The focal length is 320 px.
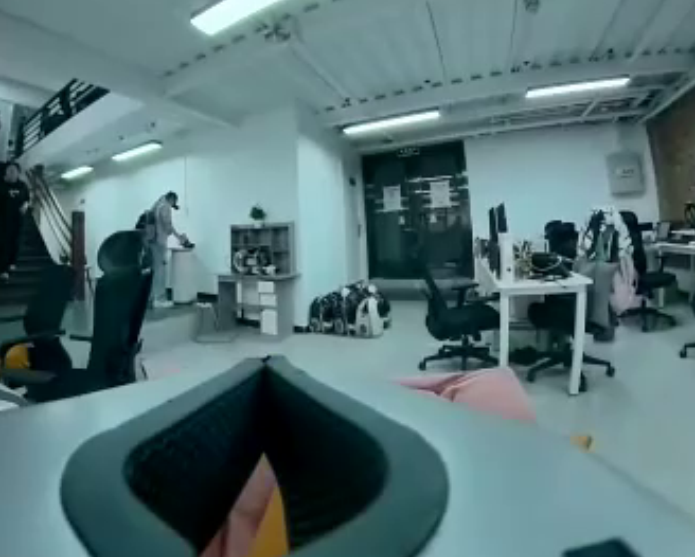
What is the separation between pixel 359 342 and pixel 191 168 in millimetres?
3131

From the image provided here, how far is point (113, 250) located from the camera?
97.3cm

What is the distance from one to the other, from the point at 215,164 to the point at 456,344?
11.376 feet

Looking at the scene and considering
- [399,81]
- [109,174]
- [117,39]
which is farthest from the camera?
[109,174]

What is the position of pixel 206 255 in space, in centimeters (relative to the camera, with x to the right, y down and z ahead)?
(-179.9, -25.4, 388.1)

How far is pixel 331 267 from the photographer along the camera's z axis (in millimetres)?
4267

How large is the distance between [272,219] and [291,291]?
2.797 feet

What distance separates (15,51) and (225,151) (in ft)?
8.713

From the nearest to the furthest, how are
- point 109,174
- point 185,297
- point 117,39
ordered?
1. point 117,39
2. point 185,297
3. point 109,174

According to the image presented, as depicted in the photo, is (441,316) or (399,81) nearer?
(441,316)

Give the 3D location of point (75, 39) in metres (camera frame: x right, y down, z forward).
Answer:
(-2.201, -1.917, 1.542)

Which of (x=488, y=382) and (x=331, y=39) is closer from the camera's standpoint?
(x=488, y=382)

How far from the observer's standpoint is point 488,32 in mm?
2385

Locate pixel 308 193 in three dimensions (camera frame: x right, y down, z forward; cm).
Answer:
(-44.1, -98.3, 365.7)

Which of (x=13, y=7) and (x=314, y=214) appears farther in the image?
(x=314, y=214)

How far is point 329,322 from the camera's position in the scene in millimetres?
3666

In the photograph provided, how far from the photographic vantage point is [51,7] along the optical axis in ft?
3.670

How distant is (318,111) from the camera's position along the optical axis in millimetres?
3924

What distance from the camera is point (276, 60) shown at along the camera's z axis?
2545 mm

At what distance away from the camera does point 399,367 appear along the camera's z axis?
277.3 centimetres

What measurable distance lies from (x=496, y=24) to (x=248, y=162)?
303.5 centimetres

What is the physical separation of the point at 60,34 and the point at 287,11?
195.3 cm

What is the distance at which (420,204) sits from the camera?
4.939 metres
